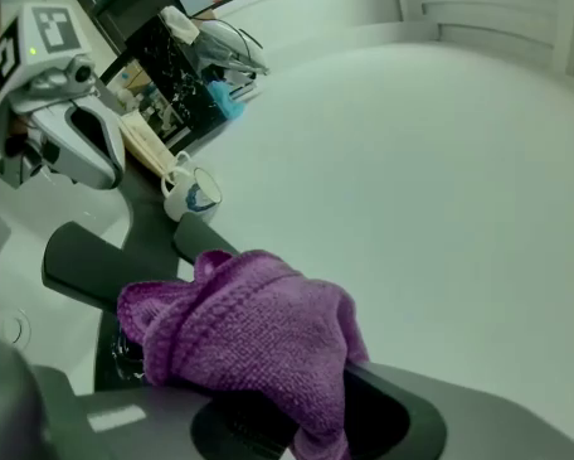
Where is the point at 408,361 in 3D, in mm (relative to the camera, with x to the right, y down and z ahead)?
(92, 101, 106)

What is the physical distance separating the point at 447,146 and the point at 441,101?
0.23 meters

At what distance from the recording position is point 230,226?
0.32 meters

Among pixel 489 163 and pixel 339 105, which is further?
pixel 339 105

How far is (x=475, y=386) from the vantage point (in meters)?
0.07

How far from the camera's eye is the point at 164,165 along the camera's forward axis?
369mm

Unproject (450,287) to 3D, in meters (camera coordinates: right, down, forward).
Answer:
(0.141, 0.047, 0.123)

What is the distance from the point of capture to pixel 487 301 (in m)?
0.10

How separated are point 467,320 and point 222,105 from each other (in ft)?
3.13

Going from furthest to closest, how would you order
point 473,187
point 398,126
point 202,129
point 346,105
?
1. point 202,129
2. point 346,105
3. point 398,126
4. point 473,187

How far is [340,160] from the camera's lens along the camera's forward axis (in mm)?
302

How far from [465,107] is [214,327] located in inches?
21.90

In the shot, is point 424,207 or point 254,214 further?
point 254,214

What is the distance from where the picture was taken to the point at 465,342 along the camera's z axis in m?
0.09

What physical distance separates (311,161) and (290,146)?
99mm

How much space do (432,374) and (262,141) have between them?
54.9 cm

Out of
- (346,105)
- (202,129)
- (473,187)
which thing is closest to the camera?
(473,187)

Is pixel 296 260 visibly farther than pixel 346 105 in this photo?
No

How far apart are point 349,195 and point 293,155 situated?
17.9 cm

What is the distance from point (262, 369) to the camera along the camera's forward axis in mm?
58

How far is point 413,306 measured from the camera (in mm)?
130

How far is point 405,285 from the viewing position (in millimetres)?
144

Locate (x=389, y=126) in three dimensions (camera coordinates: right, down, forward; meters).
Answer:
(0.185, -0.205, 0.316)
